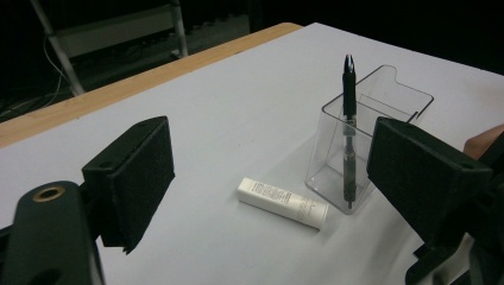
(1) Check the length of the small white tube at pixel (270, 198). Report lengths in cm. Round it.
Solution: 9 centimeters
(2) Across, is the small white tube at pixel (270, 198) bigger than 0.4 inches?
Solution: yes
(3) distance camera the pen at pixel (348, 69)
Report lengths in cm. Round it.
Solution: 23 centimeters
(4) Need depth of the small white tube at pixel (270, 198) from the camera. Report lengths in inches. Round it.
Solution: 10 inches
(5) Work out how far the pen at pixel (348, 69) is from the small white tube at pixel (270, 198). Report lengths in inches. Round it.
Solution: 5 inches
